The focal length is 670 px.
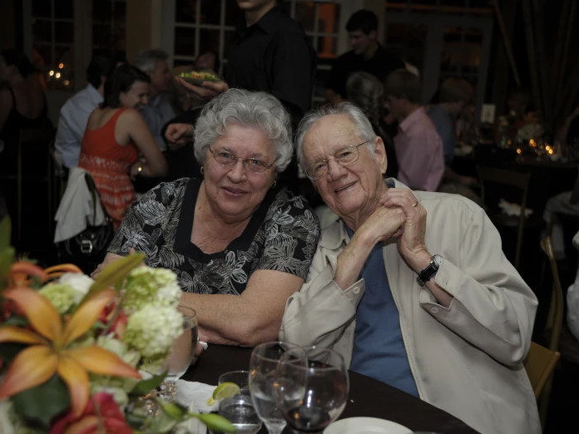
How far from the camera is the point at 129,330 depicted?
0.83 metres

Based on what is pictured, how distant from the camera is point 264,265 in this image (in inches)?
75.7

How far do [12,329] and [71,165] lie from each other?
181 inches

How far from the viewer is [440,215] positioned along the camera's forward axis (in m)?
1.90

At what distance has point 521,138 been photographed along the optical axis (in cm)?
732

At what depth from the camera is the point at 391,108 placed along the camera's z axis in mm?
4709

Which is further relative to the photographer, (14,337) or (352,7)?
(352,7)

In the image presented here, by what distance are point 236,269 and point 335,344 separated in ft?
1.24

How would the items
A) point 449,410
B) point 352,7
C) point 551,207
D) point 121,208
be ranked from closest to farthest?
point 449,410, point 121,208, point 551,207, point 352,7

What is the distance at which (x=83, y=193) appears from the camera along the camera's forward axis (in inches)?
145

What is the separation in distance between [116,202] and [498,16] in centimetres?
744

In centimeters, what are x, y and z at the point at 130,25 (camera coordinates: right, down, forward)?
(-192, -232, 804)

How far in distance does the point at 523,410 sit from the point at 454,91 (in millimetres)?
5142

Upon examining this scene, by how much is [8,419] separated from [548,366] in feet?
4.89

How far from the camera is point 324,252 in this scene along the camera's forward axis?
6.52 feet

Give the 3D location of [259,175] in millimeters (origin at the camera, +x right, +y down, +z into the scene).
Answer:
(-90, -126, 2031)

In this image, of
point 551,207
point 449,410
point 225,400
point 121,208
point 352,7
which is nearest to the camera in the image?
point 225,400

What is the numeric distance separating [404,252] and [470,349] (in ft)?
1.04

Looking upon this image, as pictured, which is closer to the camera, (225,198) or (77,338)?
(77,338)

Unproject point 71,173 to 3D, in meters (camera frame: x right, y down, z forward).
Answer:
(-1.21, -0.24, 3.70)

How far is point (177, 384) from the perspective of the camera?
4.59ft

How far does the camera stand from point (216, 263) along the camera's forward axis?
2022 millimetres

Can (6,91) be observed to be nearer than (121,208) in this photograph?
No
